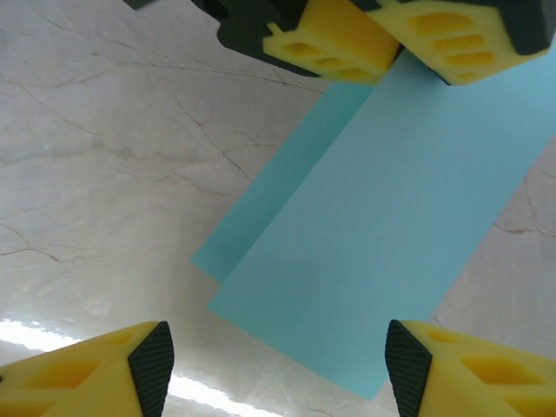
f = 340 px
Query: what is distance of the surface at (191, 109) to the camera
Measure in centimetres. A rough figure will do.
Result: Approximately 14 centimetres.
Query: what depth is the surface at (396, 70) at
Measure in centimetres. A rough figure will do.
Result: Approximately 10 centimetres.
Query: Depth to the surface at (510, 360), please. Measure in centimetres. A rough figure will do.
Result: Approximately 7 centimetres.
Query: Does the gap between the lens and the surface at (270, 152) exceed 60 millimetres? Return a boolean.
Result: True
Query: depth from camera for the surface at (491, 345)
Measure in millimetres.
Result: Approximately 72 millimetres.
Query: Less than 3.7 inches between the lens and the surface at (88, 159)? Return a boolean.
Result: False
